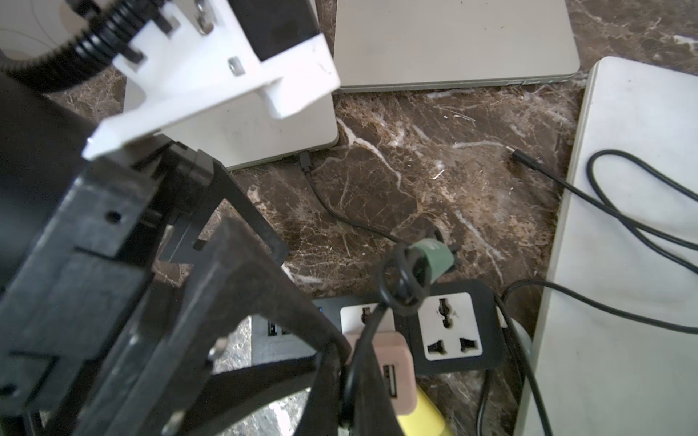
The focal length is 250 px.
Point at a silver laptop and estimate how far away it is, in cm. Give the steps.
Position in the image: (405, 44)
Endpoints: (335, 45), (575, 45)
Size in the image = 575 − 335 = 240 px
Actual size ≈ 21.0 cm
Distance from the camera = focal length × actual size / size in the image = 250 × 21.0 / 240 = 21.9 cm
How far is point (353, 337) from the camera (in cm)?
14.6
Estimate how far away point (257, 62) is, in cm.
8.9
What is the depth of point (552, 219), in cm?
18.8
